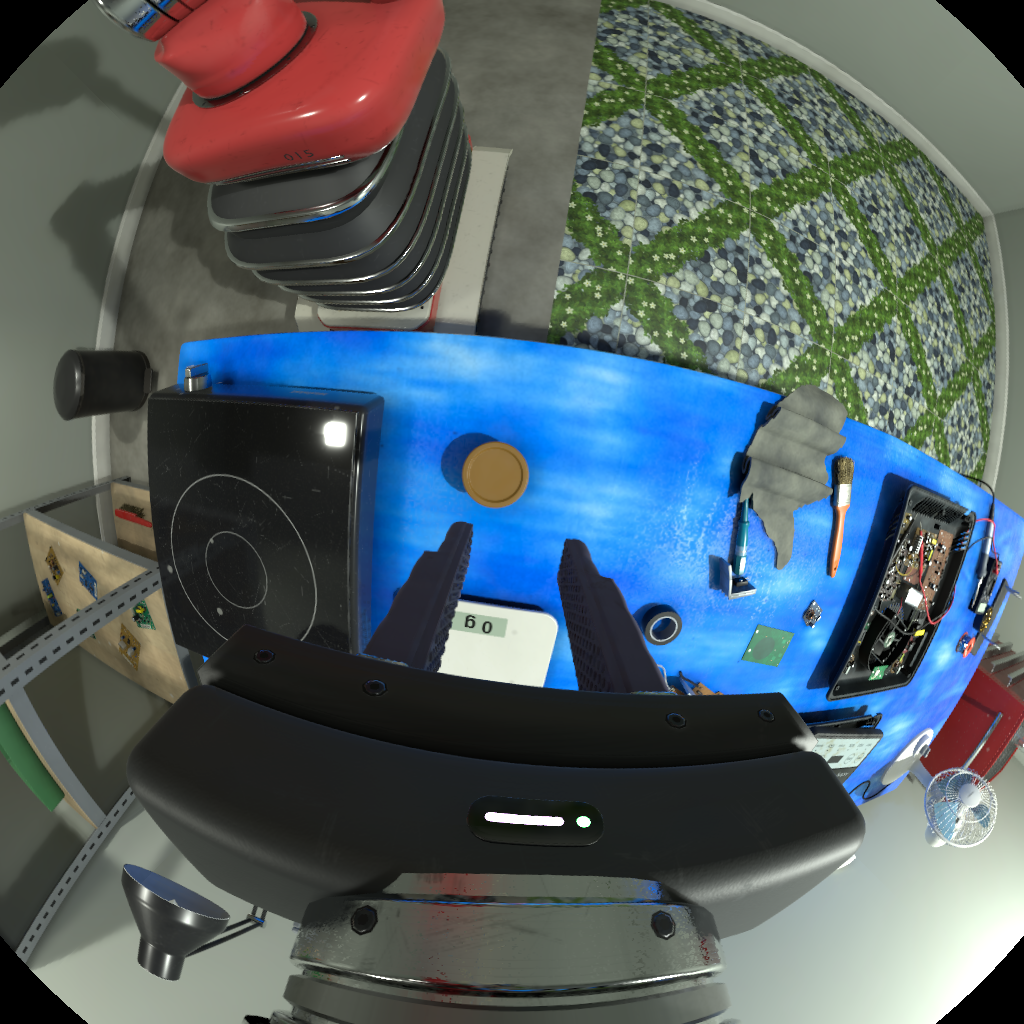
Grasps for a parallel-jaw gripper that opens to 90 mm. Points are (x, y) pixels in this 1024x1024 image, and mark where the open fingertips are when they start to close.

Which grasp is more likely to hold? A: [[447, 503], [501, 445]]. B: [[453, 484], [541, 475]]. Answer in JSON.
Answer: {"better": "B", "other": "finger_hits_object"}

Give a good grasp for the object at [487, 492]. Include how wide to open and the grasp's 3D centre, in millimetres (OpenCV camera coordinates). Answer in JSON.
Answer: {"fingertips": [[455, 458], [536, 482]], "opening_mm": 81, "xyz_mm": [-15, -39, 379]}

